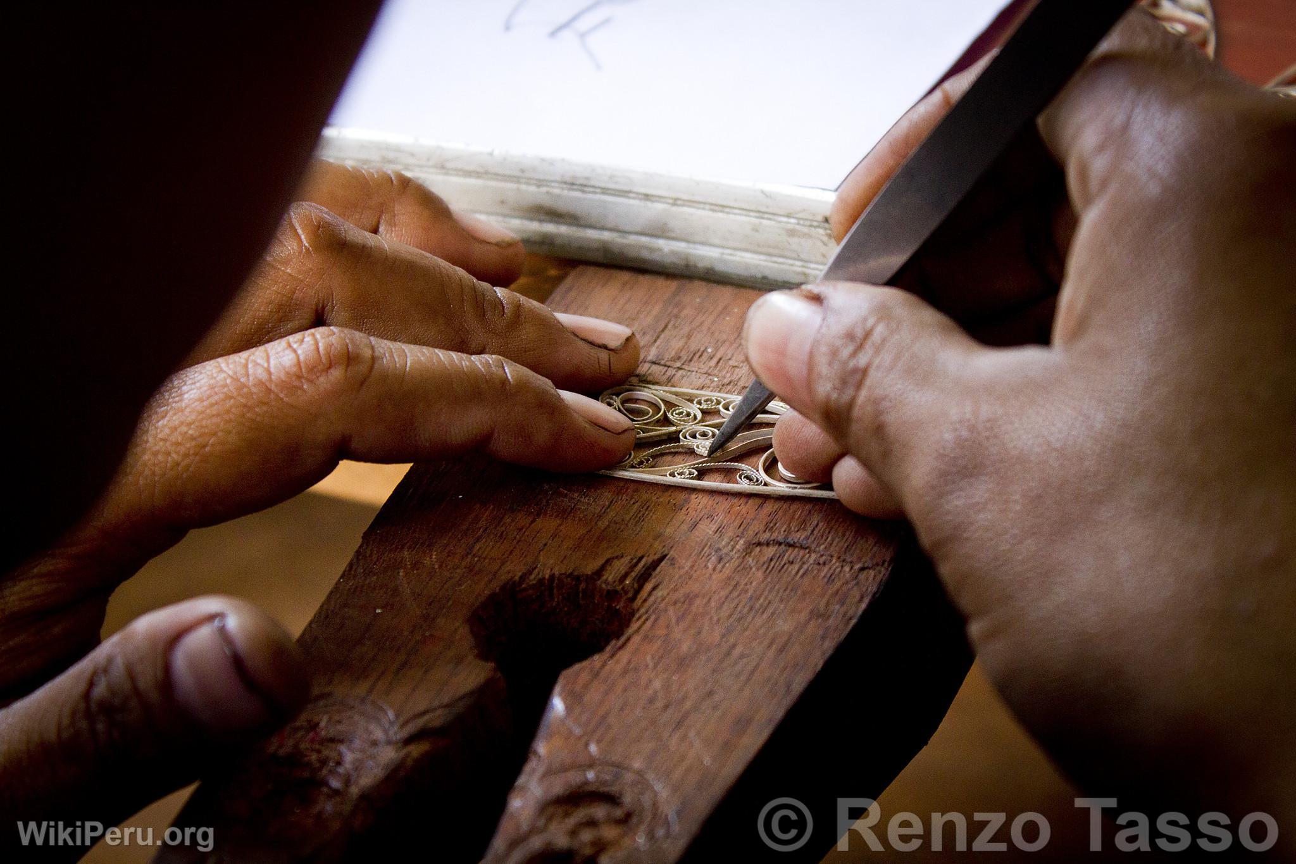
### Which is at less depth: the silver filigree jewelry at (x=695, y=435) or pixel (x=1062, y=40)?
Pixel (x=1062, y=40).

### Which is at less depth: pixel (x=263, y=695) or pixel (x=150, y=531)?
Pixel (x=263, y=695).

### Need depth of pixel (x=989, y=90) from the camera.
~143 mm.

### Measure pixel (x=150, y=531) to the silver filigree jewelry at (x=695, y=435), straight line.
~76 mm.

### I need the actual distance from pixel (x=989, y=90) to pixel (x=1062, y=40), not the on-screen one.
~9 mm.

